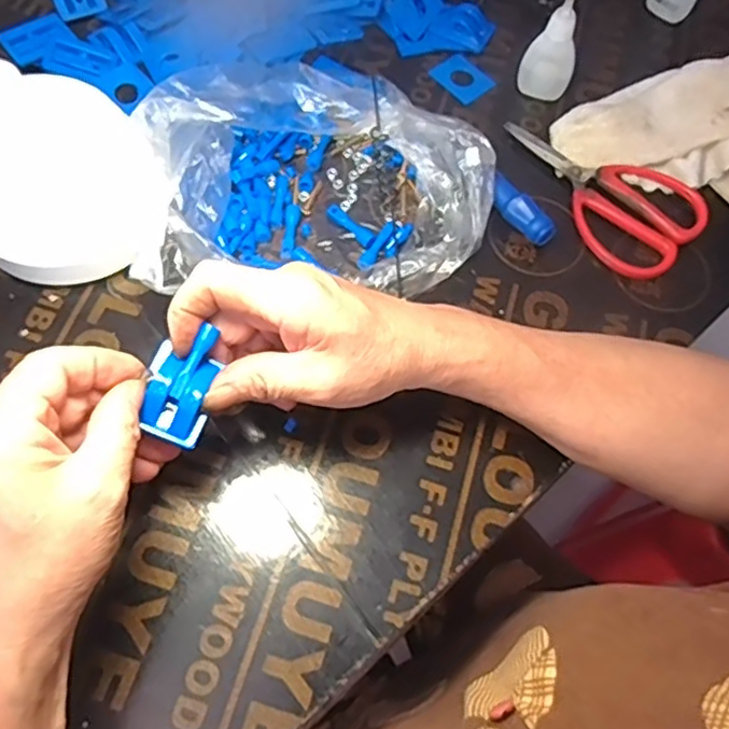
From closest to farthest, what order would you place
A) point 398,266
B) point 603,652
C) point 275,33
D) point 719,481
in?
1. point 603,652
2. point 719,481
3. point 398,266
4. point 275,33

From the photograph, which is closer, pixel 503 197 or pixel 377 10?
pixel 503 197

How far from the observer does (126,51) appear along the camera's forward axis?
49.4 cm

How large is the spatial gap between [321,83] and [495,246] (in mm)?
167

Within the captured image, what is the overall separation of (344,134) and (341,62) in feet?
0.251

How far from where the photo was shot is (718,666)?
0.245m

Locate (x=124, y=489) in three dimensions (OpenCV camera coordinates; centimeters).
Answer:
(-9.6, 5.0, 27.5)

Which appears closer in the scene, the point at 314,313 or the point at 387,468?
the point at 314,313

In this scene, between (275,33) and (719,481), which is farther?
(275,33)

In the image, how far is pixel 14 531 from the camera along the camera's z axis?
247 millimetres

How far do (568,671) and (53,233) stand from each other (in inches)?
14.29

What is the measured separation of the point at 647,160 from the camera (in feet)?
1.529

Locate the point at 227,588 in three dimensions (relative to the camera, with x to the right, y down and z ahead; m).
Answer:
(-0.069, 0.112, 0.345)

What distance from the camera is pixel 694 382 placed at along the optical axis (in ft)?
1.142

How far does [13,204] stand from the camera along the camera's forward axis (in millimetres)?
412

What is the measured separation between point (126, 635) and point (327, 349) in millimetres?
171

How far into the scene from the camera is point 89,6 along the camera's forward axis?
51.6cm

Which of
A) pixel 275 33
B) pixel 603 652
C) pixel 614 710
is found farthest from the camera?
pixel 275 33

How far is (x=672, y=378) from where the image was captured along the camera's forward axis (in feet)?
1.142

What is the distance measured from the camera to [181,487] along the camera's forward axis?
0.365 metres

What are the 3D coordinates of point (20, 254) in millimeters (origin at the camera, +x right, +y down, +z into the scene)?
(-201, -64, 401)

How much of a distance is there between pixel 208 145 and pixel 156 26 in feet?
0.491

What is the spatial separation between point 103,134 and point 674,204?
0.385 meters
